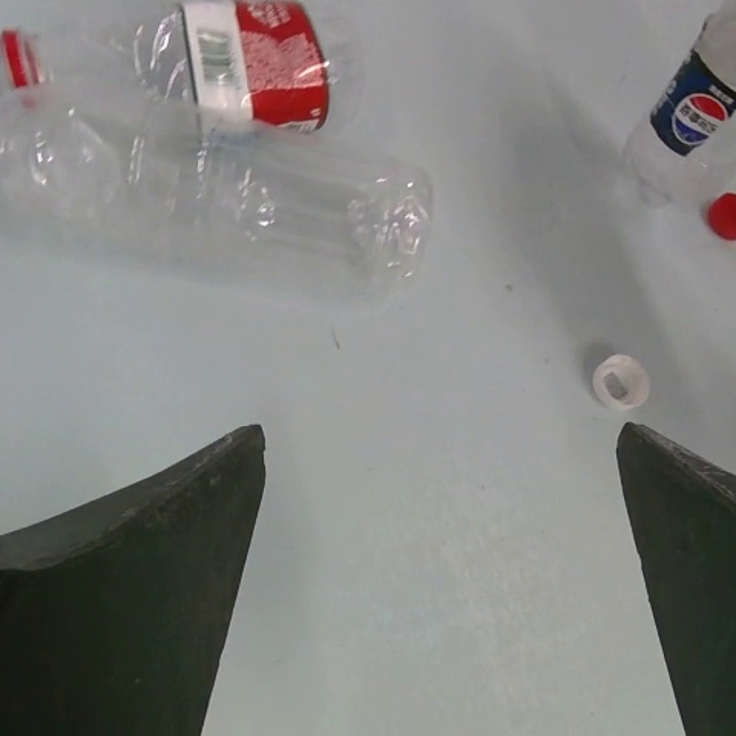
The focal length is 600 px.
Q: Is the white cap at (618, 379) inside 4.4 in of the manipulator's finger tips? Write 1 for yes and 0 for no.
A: 0
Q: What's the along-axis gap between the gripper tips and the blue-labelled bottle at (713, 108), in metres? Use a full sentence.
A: Looking down the gripper's axis, the fingertips are behind the blue-labelled bottle at (713, 108) by 0.205 m.
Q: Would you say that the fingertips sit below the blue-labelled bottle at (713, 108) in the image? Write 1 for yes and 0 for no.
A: 1.
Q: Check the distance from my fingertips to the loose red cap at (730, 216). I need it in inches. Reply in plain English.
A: Straight-line range from the fingertips to the loose red cap at (730, 216): 13.5 in.
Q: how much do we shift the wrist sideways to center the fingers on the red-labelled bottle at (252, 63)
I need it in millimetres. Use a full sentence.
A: The lateral shift required before the jaws line up with the red-labelled bottle at (252, 63) is 91 mm left.
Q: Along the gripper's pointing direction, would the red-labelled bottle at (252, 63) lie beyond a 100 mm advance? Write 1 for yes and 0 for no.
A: 1
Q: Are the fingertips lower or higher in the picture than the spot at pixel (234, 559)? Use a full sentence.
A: In the picture, the fingertips appear higher than the spot at pixel (234, 559).
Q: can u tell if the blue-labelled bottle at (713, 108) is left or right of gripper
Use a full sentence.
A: With the gripper as reference, the blue-labelled bottle at (713, 108) sits to the right.
